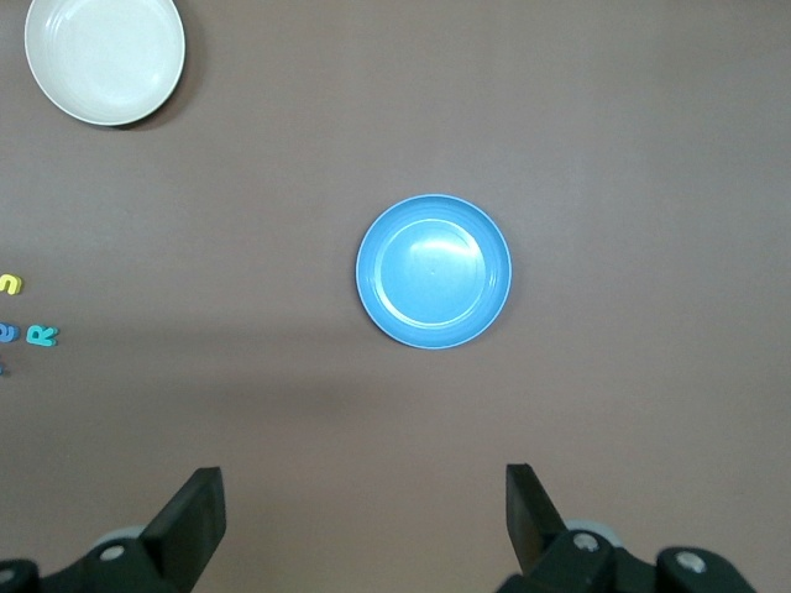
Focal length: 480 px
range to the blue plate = 626 millimetres
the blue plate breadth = 197 millimetres
